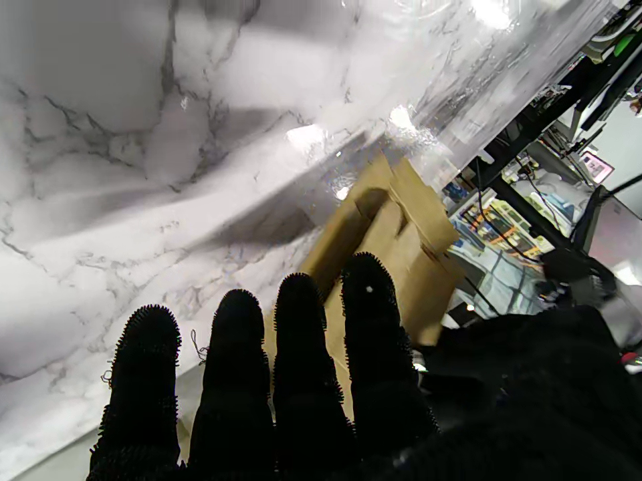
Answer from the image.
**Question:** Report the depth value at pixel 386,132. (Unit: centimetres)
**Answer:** 32.7 centimetres.

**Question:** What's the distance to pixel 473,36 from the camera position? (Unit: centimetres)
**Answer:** 29.1 centimetres.

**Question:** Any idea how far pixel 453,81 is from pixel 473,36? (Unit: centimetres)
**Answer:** 5.0 centimetres.

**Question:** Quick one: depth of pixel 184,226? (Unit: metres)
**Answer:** 0.214 metres.

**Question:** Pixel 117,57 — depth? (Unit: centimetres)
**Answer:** 10.9 centimetres.

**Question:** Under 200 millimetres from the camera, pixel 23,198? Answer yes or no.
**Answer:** Yes.

